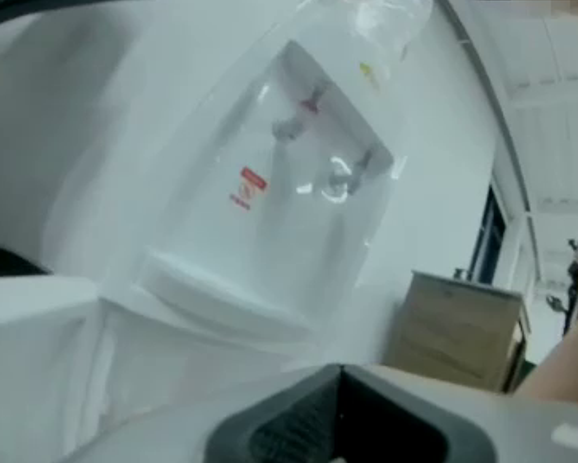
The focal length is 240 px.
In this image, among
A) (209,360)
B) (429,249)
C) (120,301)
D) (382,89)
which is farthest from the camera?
(429,249)

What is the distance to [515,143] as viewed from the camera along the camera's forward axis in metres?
1.800

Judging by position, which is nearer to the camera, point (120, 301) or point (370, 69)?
point (120, 301)

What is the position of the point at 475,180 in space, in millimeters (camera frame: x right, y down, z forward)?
(1392, -416, 1480)

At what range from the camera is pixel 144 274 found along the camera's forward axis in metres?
0.198

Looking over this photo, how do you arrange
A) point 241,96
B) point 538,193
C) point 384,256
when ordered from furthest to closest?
point 538,193 → point 384,256 → point 241,96

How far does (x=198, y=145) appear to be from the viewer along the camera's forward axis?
0.716 feet

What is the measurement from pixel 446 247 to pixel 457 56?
1494 mm

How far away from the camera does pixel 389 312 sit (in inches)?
40.71

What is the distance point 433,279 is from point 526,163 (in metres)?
2.661

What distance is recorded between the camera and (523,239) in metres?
2.818

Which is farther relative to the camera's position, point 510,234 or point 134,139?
point 510,234

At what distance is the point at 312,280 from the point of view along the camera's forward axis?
0.317 meters

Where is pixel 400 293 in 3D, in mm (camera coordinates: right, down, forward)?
(542, 305, 1067)

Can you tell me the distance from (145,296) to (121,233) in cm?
5.9

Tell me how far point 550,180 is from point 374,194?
11.685 ft

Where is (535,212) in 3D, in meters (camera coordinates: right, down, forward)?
(3.409, -0.340, 2.315)

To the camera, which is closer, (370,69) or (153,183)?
(153,183)

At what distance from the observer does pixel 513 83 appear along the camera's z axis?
145.8 cm

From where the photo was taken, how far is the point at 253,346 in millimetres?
256

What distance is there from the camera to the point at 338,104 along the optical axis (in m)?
0.295

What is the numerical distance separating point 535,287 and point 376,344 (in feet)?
17.322

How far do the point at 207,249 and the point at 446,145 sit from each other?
1535 millimetres
